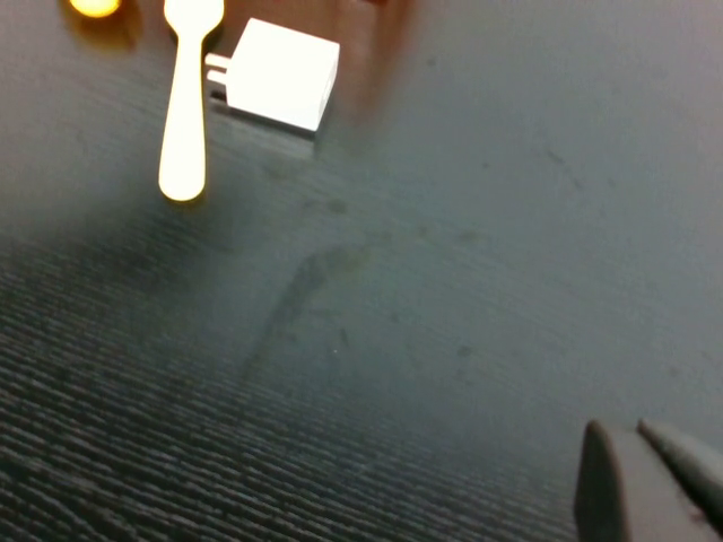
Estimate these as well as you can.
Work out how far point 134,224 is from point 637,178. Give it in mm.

approx. 298 mm

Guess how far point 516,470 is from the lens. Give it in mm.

approx. 332 mm

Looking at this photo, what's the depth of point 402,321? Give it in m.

approx. 0.358 m

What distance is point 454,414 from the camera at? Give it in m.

approx. 0.340 m

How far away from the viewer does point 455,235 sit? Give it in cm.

approx. 38.7 cm

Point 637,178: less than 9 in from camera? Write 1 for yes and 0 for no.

0

